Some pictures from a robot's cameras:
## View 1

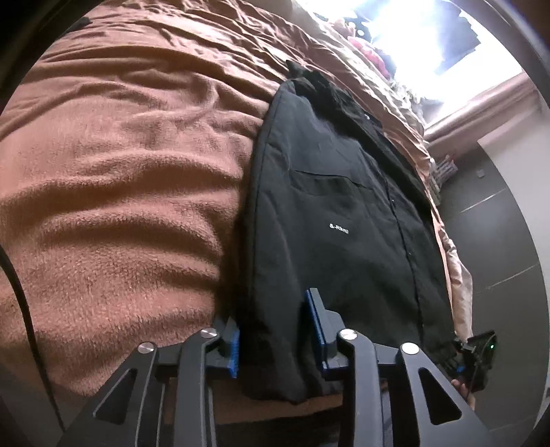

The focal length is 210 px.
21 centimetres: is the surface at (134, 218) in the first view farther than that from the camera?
No.
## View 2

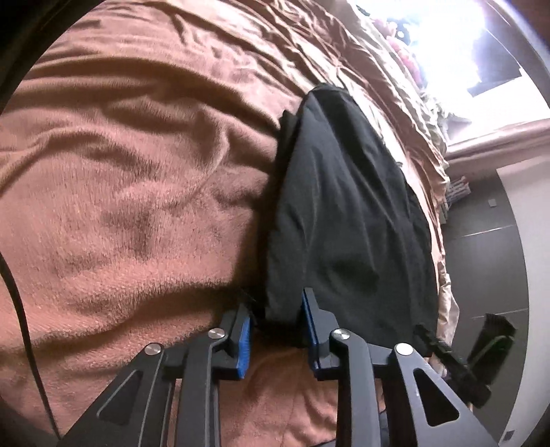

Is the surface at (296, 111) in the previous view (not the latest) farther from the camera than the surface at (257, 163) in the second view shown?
Yes.
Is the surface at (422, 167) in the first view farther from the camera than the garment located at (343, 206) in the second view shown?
Yes.
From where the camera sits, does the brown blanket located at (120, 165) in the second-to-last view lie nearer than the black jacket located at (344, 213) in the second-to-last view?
Yes.
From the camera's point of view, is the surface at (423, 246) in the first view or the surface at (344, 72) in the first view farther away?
The surface at (344, 72) in the first view.
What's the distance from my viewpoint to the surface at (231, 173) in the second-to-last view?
13.7 centimetres.
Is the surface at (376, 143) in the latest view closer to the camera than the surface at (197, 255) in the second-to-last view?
No.
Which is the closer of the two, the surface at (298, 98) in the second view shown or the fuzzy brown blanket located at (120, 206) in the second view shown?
The fuzzy brown blanket located at (120, 206) in the second view shown.
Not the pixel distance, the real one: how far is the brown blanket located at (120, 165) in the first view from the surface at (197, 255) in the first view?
6.6 centimetres.
